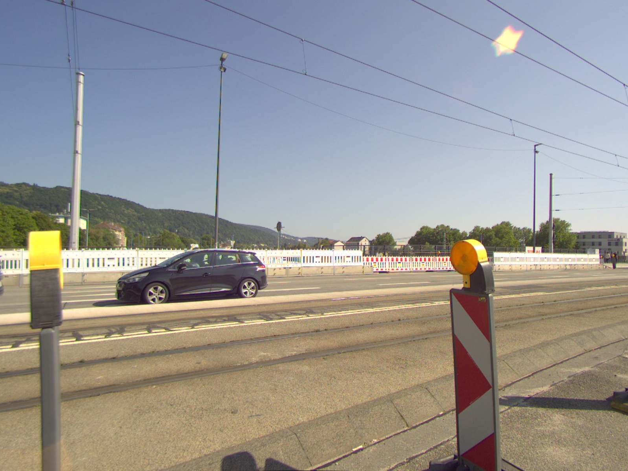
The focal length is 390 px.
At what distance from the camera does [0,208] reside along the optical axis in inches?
3081

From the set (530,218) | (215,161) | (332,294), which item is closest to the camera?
(332,294)

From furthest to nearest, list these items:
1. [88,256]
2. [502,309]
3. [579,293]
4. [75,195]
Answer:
[75,195] → [88,256] → [579,293] → [502,309]

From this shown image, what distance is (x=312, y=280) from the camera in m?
16.9

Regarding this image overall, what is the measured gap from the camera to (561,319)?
700 centimetres

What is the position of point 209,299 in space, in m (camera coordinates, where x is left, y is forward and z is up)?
(2.55, 9.30, -1.49)

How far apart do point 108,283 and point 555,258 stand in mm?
37215

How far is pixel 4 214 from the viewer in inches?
3023

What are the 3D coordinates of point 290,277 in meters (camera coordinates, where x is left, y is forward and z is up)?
(1.14, 18.40, -1.92)

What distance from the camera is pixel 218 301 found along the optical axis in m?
9.03

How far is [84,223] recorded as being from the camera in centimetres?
4342

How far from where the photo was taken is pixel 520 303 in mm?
8879

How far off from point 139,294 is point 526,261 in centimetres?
3258

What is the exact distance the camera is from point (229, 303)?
8.57m

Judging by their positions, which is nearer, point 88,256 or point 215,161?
point 88,256

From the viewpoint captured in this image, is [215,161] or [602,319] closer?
[602,319]

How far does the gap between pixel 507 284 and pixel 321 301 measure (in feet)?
25.9

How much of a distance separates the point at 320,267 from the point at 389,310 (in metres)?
14.8

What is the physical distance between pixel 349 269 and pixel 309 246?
3.10m

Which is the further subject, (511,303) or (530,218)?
(530,218)

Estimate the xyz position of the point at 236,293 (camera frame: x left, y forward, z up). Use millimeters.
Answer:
(2407, 11840, -1726)

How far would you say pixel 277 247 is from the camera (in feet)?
69.8

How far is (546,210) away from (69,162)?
4418 centimetres
